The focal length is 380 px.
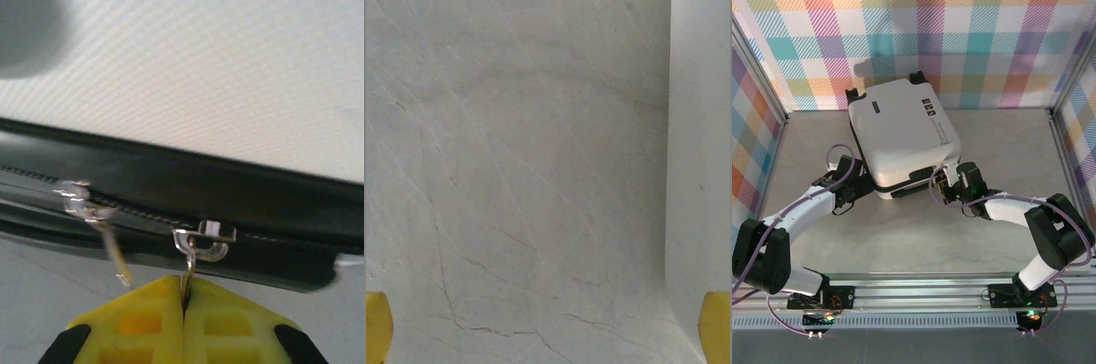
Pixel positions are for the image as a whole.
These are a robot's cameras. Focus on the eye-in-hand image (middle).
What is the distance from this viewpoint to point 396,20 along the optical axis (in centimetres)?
16.0

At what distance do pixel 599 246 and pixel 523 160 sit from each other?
0.053 m

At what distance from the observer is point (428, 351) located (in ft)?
0.521

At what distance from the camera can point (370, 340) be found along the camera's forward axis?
0.084 metres

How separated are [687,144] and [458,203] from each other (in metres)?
0.098

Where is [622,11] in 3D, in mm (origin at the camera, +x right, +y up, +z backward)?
(36, 84, -183)

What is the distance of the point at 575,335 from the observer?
173 mm

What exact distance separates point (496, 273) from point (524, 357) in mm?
39

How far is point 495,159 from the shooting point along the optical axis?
0.549 feet

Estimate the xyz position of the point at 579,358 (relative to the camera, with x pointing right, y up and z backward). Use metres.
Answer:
(0.014, -0.080, -0.173)

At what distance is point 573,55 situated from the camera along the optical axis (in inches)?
6.97

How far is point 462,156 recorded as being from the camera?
164mm

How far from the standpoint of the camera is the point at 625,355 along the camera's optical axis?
0.178 meters

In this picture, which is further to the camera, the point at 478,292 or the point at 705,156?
the point at 478,292

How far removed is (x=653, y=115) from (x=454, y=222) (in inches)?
4.20

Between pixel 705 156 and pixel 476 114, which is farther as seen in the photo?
pixel 476 114
